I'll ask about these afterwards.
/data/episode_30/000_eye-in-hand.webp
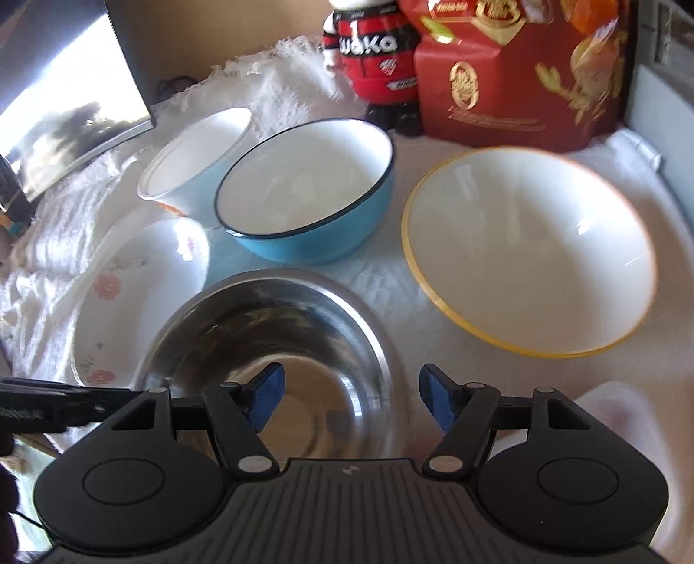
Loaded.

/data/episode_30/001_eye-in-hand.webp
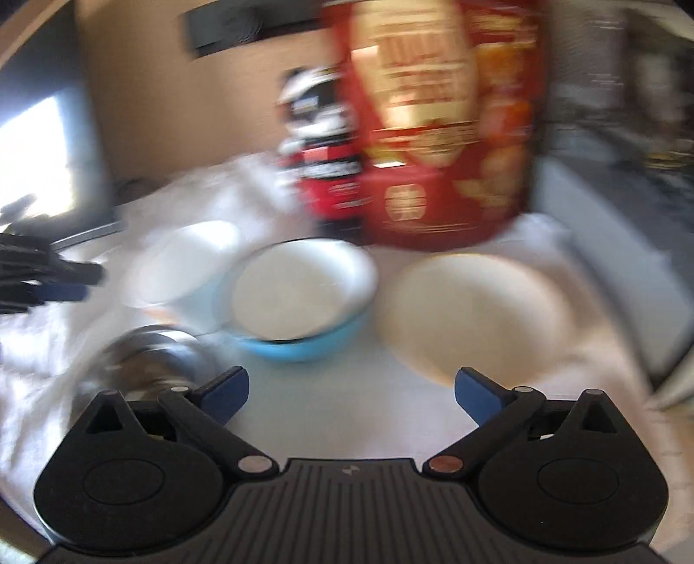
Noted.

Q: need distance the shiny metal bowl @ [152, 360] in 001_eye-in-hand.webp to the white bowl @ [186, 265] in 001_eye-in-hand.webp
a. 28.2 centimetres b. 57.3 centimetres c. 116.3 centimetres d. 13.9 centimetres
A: d
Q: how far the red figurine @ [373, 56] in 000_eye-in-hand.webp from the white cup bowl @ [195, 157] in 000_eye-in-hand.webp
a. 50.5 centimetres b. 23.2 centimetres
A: b
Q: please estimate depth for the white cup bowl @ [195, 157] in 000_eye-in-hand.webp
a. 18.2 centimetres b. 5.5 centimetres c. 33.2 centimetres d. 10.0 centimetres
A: c
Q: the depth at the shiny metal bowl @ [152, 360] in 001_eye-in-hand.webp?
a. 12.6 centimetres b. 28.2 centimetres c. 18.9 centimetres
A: b
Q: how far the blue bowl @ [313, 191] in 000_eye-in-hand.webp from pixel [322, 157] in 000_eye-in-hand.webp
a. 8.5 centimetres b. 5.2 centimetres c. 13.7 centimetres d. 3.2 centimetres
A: d
